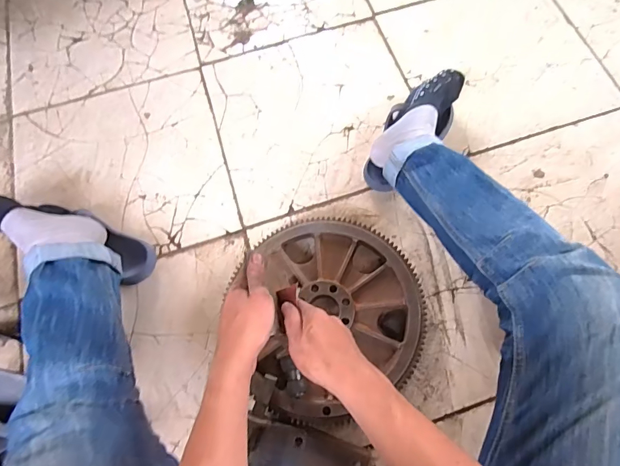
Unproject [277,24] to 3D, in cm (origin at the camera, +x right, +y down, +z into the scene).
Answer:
(-7.2, -46.7, 92.9)

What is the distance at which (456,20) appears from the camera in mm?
891

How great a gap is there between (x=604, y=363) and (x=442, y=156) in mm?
347

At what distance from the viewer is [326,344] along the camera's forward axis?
1.373ft

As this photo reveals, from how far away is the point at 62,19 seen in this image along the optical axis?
990 mm

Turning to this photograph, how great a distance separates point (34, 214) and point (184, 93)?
36.7 centimetres

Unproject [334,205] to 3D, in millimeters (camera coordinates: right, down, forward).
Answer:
(47, -52, 771)

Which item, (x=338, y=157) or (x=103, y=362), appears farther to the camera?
(x=338, y=157)

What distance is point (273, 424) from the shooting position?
24.11 inches

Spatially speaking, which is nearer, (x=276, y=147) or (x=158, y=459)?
(x=158, y=459)

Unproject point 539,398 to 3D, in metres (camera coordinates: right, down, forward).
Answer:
(0.231, 0.166, 0.406)

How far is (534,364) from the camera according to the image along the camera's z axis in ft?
1.397

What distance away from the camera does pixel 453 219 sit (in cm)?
56.9

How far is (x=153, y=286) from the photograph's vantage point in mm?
756

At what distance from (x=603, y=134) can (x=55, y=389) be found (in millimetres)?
966

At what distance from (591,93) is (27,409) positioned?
104.0 centimetres

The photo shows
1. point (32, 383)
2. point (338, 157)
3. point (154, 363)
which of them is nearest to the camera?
point (32, 383)

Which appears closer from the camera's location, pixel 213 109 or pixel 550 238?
pixel 550 238

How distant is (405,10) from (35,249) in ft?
2.801

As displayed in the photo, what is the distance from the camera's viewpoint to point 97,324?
1.915ft

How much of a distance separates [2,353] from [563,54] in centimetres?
119.5

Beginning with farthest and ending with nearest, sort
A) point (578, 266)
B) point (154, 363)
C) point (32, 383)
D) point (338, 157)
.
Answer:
point (338, 157) > point (154, 363) > point (32, 383) > point (578, 266)

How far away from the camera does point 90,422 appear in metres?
0.457
